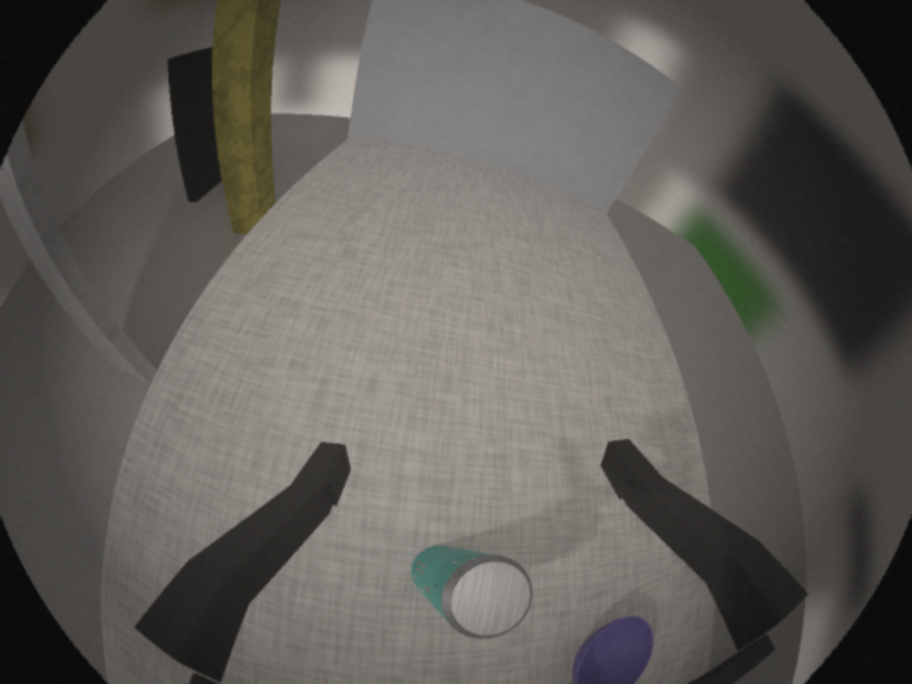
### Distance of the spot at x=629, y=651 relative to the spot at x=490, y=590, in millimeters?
286 millimetres.

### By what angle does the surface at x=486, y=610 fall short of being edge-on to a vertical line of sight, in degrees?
90 degrees.

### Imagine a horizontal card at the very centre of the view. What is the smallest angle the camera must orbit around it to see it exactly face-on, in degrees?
38 degrees.

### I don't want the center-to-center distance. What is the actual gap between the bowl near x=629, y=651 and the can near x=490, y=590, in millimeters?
140 millimetres.

